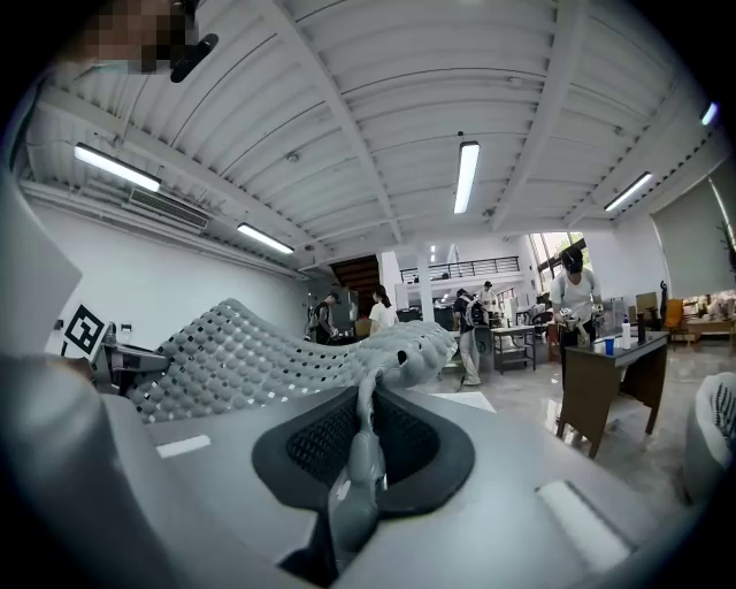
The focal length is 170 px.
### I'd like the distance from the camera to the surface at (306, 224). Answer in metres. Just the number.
2.815

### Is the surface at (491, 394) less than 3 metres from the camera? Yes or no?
yes

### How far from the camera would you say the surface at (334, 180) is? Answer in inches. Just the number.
75.0

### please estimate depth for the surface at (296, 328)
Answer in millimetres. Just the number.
4527

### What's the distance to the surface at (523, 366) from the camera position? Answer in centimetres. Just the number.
245.0

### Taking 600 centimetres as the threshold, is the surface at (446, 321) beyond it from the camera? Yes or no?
no

